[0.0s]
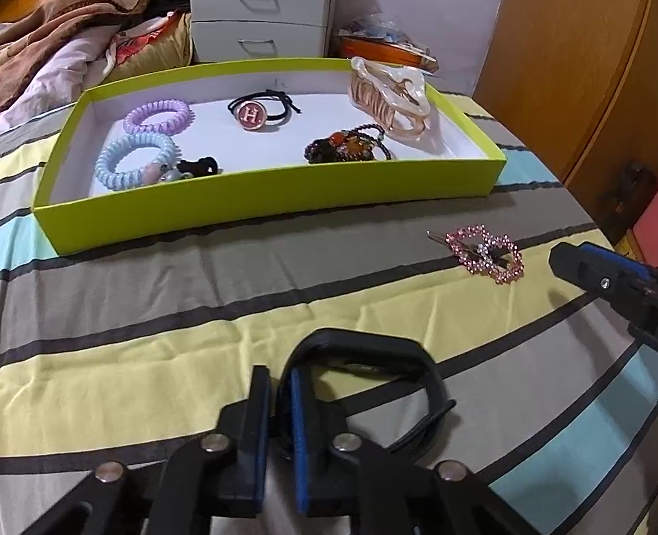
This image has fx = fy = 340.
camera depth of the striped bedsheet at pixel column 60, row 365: 0.105m
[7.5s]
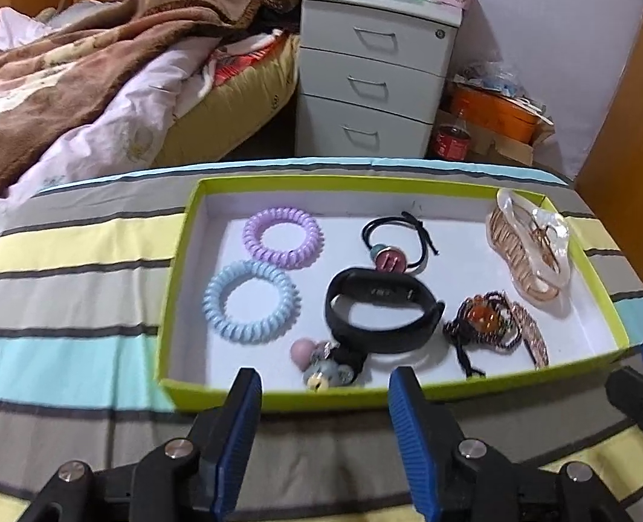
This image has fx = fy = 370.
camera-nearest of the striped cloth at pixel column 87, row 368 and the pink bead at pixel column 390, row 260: the striped cloth
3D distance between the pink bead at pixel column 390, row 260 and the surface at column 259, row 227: 0.090m
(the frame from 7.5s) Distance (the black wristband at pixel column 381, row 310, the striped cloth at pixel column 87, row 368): 0.175m
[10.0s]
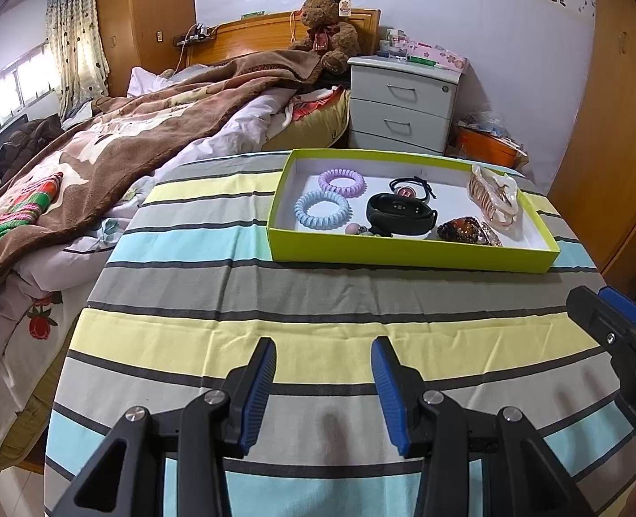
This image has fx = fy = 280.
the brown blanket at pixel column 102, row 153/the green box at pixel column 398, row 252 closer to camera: the green box
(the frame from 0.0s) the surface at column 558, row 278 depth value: 0.188m
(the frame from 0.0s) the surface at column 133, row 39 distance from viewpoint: 0.634m
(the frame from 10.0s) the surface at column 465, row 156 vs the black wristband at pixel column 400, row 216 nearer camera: the black wristband at pixel column 400, row 216
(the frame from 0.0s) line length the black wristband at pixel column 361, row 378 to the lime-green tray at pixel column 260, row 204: 0.093m
